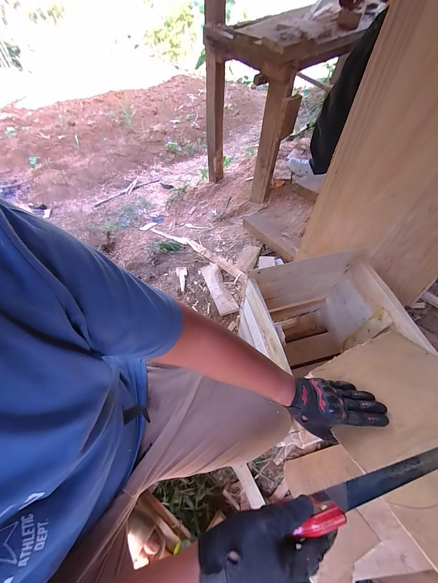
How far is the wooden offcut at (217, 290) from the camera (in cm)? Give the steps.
Opposite edges: (207, 265), (230, 314)
Physical span ≈ 25.4 cm
Apparent span = sqrt((230 - 207)^2 + (314 - 265)^2) = 54 px
Focal length ≈ 240 px
Distance = focal length * physical span / apparent span = 240 * 25.4 / 54 = 112.9 cm
